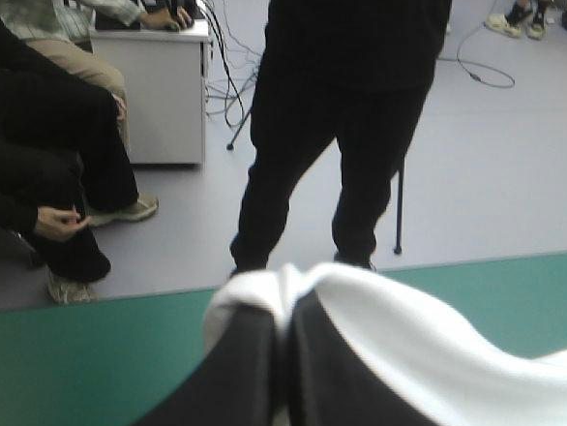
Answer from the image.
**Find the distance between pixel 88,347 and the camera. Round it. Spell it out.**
fifty-seven centimetres

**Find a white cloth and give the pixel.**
286,307

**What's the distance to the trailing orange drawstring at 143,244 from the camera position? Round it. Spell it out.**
can't see any trailing orange drawstring

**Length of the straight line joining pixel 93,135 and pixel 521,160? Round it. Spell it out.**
one hundred ninety-three centimetres

